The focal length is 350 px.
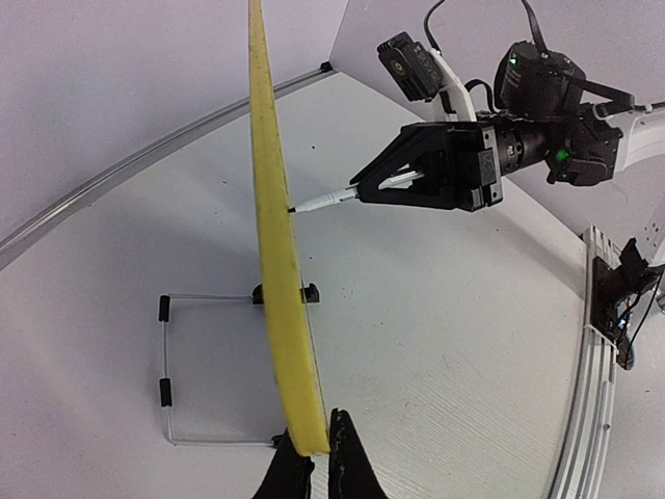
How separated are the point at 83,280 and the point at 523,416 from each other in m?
0.561

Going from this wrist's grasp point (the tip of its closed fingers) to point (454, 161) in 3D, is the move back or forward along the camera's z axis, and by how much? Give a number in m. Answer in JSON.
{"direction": "forward", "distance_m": 0.167}

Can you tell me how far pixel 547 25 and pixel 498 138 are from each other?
48.5 centimetres

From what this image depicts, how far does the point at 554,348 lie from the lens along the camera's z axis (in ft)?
1.478

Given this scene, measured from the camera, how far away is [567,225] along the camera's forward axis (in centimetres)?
70.0

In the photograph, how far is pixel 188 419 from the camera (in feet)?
0.947

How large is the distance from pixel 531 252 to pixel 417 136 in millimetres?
447

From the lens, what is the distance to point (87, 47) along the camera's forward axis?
308 millimetres

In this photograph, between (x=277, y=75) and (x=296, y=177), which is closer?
(x=296, y=177)

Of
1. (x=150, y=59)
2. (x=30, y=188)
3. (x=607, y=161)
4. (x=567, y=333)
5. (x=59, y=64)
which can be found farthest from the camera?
(x=567, y=333)

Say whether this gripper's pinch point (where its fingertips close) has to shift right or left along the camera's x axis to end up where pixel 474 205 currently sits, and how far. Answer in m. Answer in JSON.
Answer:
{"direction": "right", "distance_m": 0.116}

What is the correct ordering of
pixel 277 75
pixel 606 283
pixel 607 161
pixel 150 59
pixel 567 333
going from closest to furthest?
pixel 607 161 → pixel 150 59 → pixel 567 333 → pixel 606 283 → pixel 277 75

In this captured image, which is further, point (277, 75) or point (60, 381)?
point (277, 75)

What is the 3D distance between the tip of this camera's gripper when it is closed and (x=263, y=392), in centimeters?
25.7

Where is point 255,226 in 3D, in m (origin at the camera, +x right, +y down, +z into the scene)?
(-0.087, -0.022, 0.443)

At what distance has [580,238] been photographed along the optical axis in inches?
27.00

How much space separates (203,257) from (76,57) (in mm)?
291

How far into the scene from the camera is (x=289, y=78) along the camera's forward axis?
0.731 metres

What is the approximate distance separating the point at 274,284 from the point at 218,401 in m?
0.305

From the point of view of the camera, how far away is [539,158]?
29.1 centimetres

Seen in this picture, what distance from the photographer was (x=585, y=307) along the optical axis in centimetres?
52.4

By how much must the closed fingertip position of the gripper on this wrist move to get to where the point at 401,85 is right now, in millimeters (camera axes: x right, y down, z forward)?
(63, -180, 171)

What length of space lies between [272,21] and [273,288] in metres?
0.653

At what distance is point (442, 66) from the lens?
0.240 m

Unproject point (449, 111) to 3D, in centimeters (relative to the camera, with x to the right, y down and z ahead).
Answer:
(10.4, -10.9, 26.7)

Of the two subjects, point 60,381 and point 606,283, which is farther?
point 606,283

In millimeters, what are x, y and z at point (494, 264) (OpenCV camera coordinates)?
(271, 34, 518)
